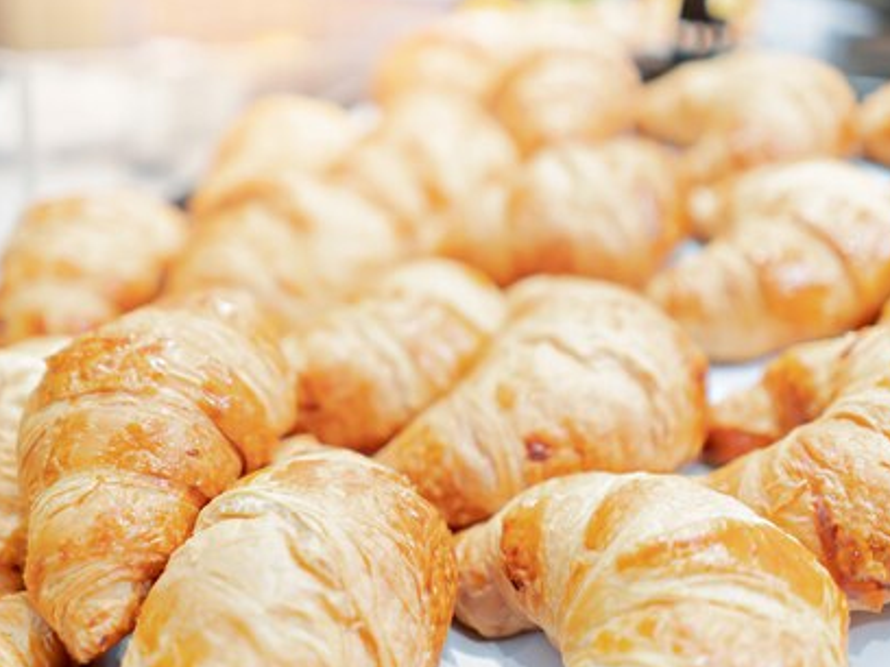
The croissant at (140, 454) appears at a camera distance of 40.7cm.
